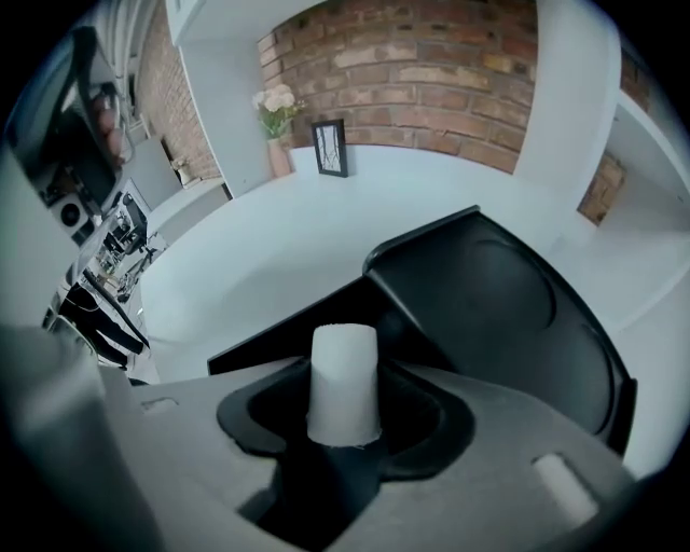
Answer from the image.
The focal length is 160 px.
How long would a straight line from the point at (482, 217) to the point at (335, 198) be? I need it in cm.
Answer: 30.1
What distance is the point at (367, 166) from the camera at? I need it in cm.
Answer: 41.6
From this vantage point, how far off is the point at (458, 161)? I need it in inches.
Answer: 11.2
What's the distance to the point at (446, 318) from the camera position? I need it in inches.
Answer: 3.1
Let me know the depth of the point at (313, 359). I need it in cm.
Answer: 8.7
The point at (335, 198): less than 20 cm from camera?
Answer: No
